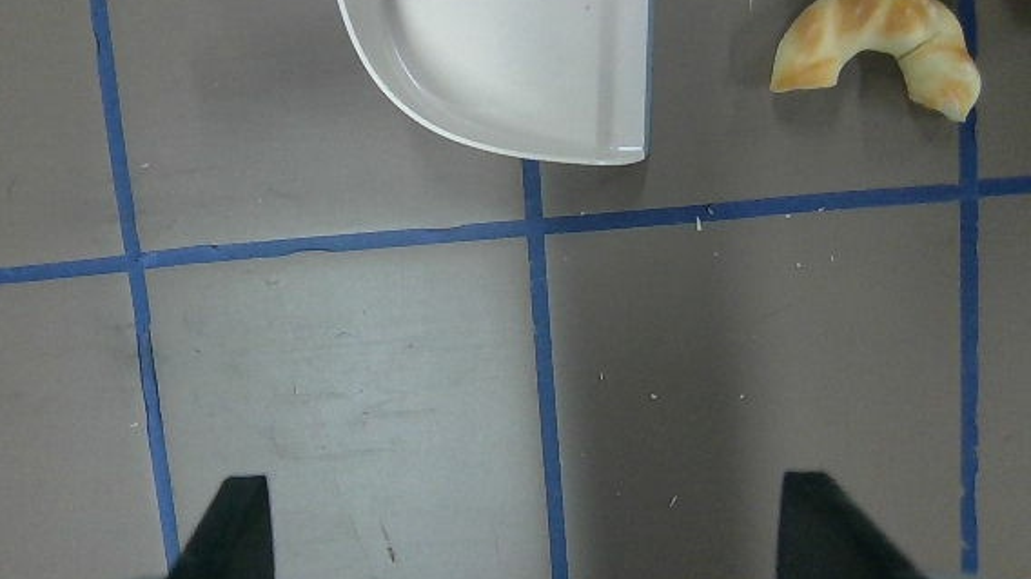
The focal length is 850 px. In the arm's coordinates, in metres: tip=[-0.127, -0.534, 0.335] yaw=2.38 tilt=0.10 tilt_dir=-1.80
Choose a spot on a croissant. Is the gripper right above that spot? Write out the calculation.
Croissant: pixel (872, 15)
Where the gripper would land: (528, 272)
Gap right in the picture ≈ 0.176 m
Gap up in the picture ≈ 0.134 m
Picture right, in the arm's axes = (cos(yaw), sin(yaw)) = (cos(2.38), sin(2.38)) = (-0.724, 0.690)
Picture up, in the arm's axes = (-sin(yaw), cos(yaw)) = (-0.690, -0.724)
Move = gap right × picture right + gap up × picture up = 0.176 × (-0.724, 0.690) + 0.134 × (-0.690, -0.724) = (-0.220, 0.024) m
Target = tip + move = (-0.127, -0.534) + (-0.220, 0.024) = (-0.347, -0.510) m
Distance to move = √((-0.220)² + 0.024²) = 0.221 m
Lined up (within 0.02 m)? 0.221 ≥ 0.02, so no
